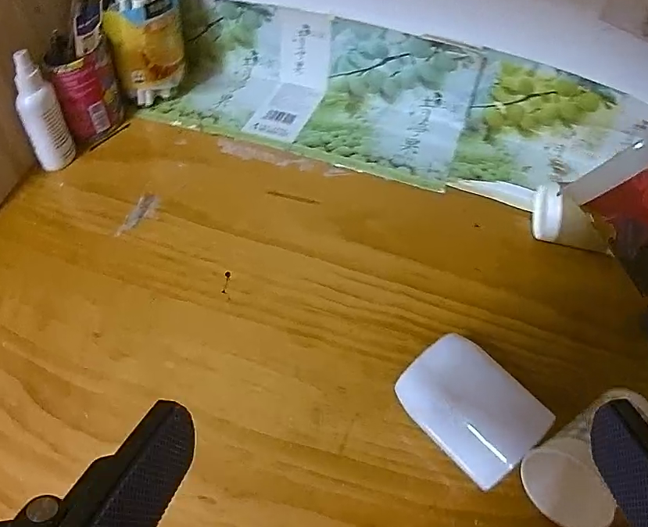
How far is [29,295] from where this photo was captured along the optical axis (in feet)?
1.164

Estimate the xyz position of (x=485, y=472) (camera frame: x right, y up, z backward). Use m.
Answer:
(0.090, -0.121, -0.247)

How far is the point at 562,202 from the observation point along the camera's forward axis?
0.356 metres

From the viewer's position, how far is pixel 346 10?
421mm

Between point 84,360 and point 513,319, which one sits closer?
point 84,360

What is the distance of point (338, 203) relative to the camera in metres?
0.414

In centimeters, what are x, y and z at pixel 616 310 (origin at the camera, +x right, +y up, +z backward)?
(24.8, -4.1, -35.5)

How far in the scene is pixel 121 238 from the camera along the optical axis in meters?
0.388

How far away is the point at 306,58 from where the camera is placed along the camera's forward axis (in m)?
0.482

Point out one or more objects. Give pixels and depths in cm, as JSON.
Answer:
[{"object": "white cup", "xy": [470, 410], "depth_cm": 25.8}, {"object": "wooden table", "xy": [232, 308], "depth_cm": 35.3}]

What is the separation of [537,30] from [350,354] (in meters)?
0.324

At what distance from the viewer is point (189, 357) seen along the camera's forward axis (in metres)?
0.329

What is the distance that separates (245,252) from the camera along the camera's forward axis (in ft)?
1.253

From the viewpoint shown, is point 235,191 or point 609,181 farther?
point 235,191

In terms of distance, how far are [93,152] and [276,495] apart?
1.231ft

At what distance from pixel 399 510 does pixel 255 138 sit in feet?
1.165

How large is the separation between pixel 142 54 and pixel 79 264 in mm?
218

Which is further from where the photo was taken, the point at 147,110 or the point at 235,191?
the point at 147,110
